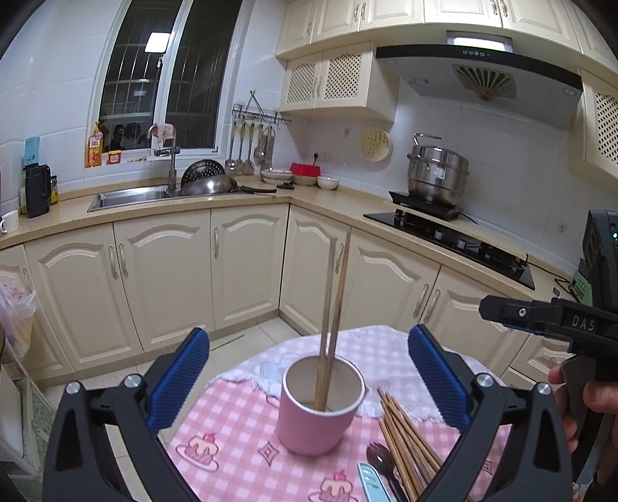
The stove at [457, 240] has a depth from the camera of 79 cm.
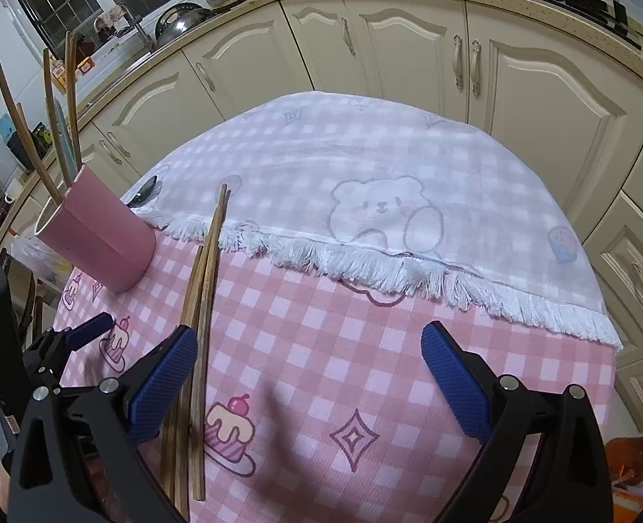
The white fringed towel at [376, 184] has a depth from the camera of 20 cm.
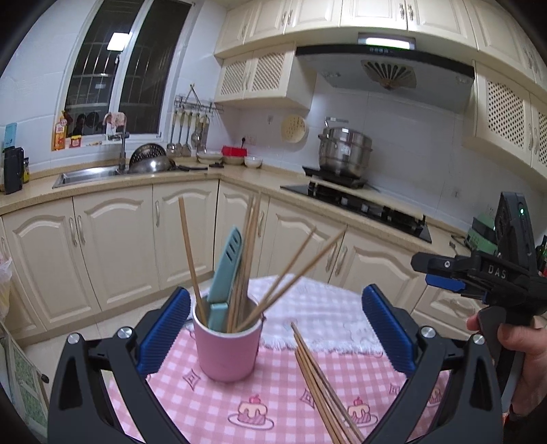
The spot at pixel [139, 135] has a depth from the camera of 123 cm.
